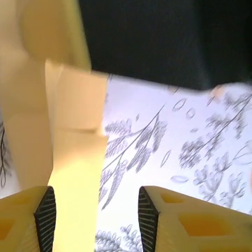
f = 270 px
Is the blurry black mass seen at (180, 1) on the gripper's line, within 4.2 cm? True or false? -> False.
